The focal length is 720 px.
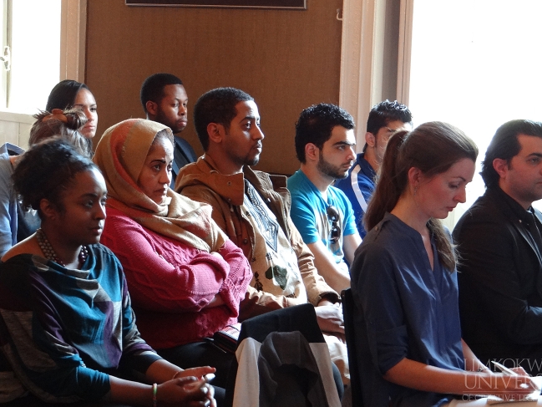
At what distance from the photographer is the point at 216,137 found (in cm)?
271

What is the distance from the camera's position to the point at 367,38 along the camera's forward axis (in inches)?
154

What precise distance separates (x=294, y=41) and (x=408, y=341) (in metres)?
2.64

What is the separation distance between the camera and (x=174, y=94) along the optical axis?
410 cm

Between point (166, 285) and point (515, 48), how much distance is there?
2.47m

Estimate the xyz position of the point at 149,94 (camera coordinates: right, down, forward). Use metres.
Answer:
(-0.70, -0.63, 4.13)

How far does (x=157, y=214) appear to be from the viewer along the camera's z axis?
2.22 m

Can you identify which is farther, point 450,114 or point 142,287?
point 450,114

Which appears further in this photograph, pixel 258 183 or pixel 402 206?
pixel 258 183

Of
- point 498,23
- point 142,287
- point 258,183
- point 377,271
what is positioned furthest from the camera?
point 498,23

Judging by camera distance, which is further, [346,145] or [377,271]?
[346,145]

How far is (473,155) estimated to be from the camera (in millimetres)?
1856

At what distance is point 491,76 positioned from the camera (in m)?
3.77

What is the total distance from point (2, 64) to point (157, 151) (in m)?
4.21

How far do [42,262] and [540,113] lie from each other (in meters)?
2.80

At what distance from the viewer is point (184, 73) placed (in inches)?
172

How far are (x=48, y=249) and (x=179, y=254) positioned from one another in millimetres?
505

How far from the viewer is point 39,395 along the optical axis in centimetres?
170

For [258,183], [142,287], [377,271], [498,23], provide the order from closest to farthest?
[377,271]
[142,287]
[258,183]
[498,23]

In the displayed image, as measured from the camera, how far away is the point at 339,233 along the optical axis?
10.1 feet

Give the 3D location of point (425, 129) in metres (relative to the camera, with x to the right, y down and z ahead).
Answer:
(0.40, -0.19, 1.86)

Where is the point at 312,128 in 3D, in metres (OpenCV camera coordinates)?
(0.18, -0.33, 3.15)

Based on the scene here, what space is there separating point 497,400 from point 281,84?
8.89 ft
